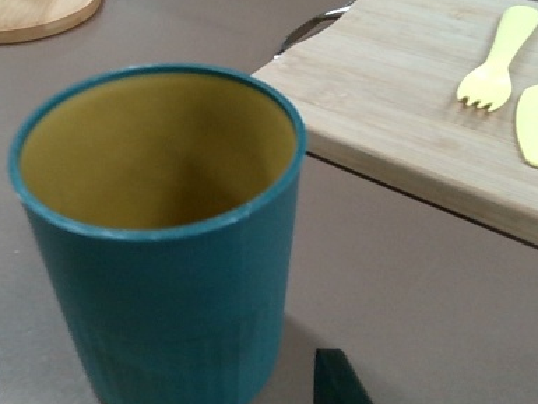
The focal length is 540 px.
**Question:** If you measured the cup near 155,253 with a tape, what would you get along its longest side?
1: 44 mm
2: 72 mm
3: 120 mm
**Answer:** 3

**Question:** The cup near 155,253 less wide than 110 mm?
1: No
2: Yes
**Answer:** 2

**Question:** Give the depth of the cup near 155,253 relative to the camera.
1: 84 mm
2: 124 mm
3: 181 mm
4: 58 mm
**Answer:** 2

